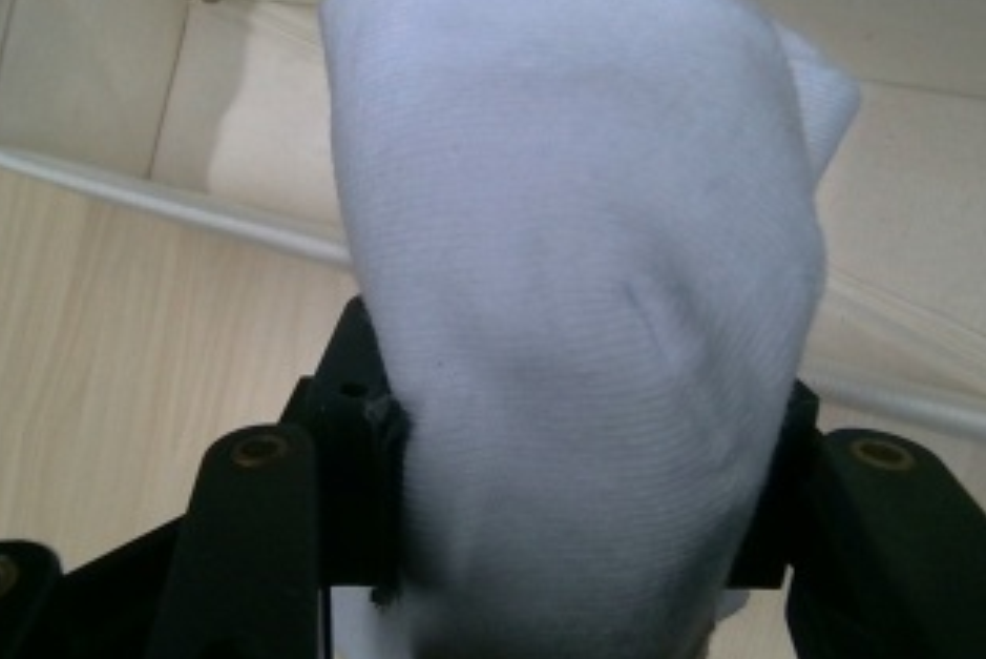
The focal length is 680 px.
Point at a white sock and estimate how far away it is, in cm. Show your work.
Location: (571, 338)
Edge pixels: (373, 316), (811, 316)
Size in pixels = 811 - 373 = 438 px
Real size ~ 5.0 cm
Distance = focal length * real size / size in pixels = 680 * 5.0 / 438 = 7.8 cm
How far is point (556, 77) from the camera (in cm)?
7.8
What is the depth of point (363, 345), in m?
0.091
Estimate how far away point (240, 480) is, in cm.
6.8
